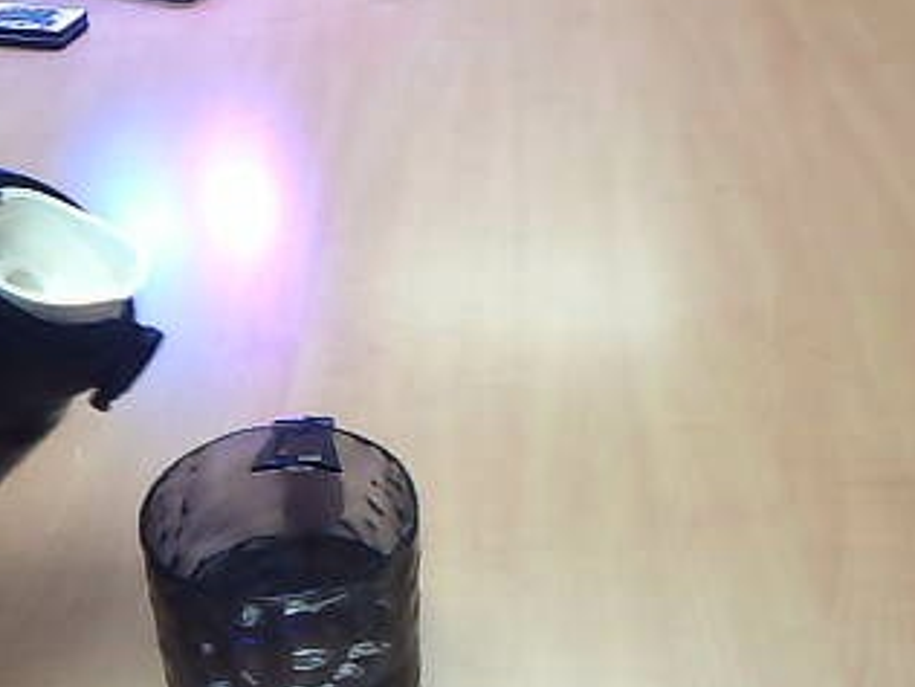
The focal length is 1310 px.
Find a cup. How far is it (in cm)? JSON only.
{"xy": [279, 529], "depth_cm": 40.1}
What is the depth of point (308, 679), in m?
0.347
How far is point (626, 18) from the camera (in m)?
0.997
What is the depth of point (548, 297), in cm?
64.5
